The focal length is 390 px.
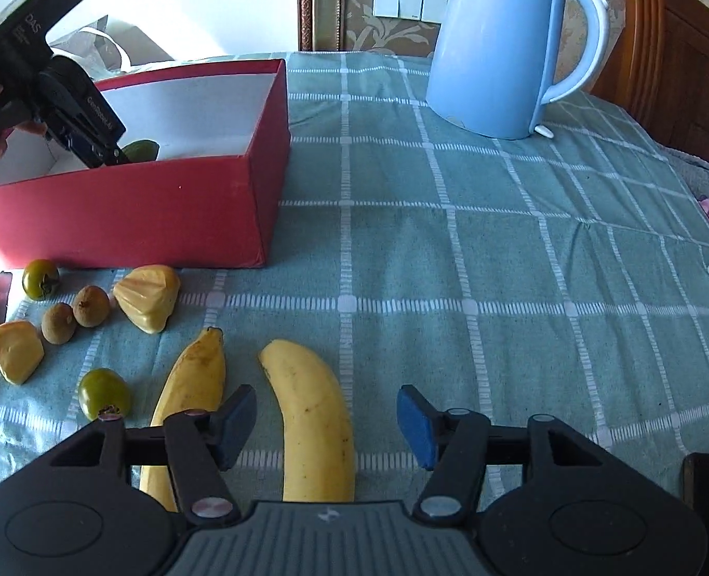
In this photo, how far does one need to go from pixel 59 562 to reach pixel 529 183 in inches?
17.11

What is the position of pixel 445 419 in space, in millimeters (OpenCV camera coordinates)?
(23, 33, 92)

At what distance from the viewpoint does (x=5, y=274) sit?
0.26m

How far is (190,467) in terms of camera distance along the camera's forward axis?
0.07 m

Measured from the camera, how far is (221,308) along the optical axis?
25.4cm

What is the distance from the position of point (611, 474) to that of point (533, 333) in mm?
219

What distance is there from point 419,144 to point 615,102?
573 millimetres

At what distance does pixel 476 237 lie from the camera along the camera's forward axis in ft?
1.03

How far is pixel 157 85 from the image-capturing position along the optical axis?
12.35 inches

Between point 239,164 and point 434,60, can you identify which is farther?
point 434,60

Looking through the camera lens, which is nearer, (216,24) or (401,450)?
(401,450)

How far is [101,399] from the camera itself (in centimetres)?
18.0

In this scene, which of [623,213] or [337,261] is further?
[623,213]

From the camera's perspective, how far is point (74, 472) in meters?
0.05

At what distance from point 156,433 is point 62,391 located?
0.20 meters

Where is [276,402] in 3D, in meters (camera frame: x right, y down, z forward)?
(-0.046, 0.067, 0.218)

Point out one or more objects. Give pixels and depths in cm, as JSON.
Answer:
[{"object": "green checked tablecloth", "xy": [487, 245], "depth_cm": 31.0}, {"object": "box", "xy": [123, 219], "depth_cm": 22.7}, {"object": "tall light blue kettle", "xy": [503, 48], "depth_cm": 34.4}]

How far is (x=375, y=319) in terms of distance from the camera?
0.26 m
